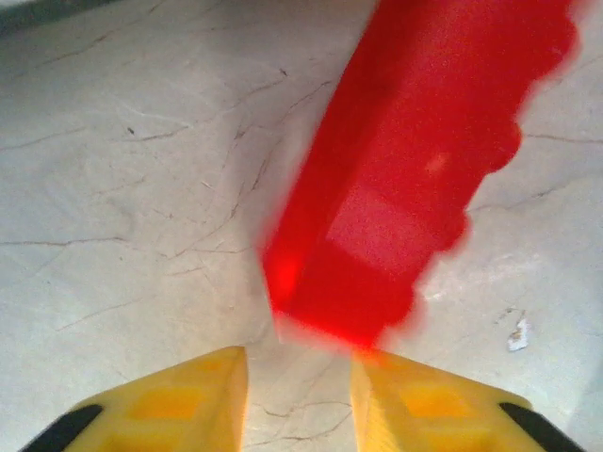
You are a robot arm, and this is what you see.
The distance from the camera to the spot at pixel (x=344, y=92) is 3.2 in.
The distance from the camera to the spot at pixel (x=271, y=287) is 3.5 in.
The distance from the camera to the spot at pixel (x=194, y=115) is 3.3 in.
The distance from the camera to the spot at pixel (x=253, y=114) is 3.3 in.
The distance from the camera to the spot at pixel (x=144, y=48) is 3.1 in.
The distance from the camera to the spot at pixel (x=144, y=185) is 3.4 in.
